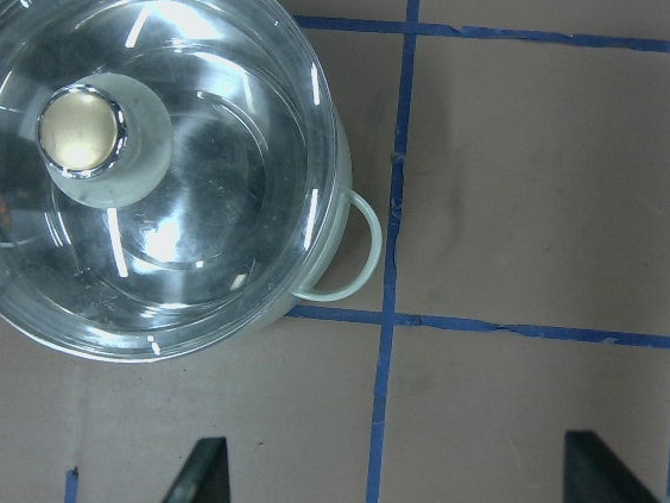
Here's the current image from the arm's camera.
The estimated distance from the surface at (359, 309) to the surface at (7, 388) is 29.8 cm.
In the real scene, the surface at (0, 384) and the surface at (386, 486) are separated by 32.8 cm, point to point.
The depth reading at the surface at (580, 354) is 43.3 cm.
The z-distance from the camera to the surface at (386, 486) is 44.2 cm.
